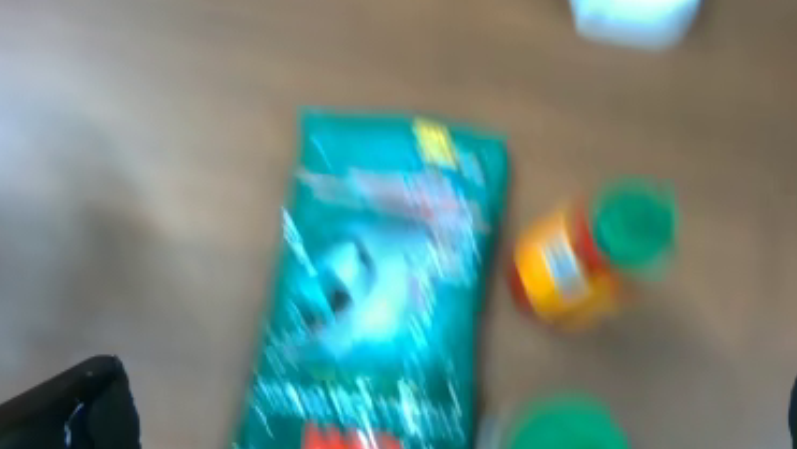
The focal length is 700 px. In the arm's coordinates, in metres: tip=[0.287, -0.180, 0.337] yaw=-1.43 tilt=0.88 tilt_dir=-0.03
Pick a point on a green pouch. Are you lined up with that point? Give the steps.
Green pouch: at (361, 342)
Where the gripper would land if it went straight down: (349, 436)
Error right in the image ≈ 0.003 m
Error up in the image ≈ 0.052 m
Image right, in the arm's axes = (cos(yaw), sin(yaw)) = (cos(-1.43), sin(-1.43)) = (0.140, -0.990)
Image up, in the arm's axes = (-sin(yaw), cos(yaw)) = (0.990, 0.140)
Move = error right × image right + error up × image up = 0.003 × (0.140, -0.990) + 0.052 × (0.990, 0.140) = (0.052, 0.004) m
New position = tip + move = (0.287, -0.180) + (0.052, 0.004) = (0.339, -0.176) m
Distance to move = √(0.052² + 0.004²) = 0.052 m
Lined up (within 0.02 m)? 0.052 ≥ 0.02, so no
